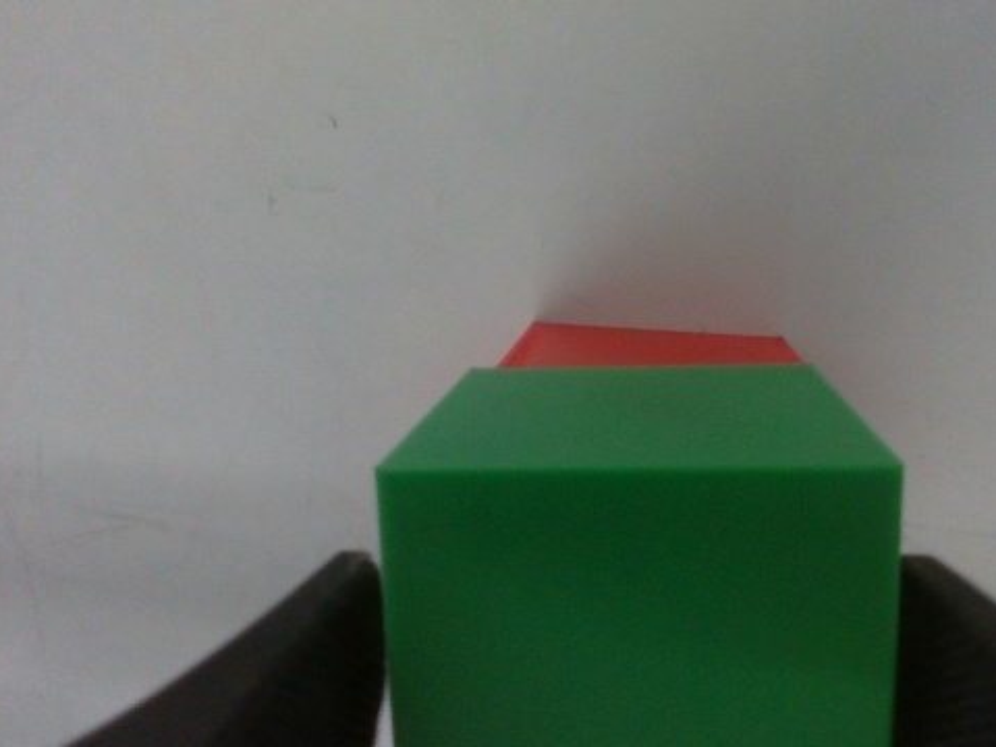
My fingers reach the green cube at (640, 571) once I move 0cm to the right, 2cm up and 2cm back.
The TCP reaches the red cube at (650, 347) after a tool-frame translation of 1cm to the right, 1cm up and 7cm forward.
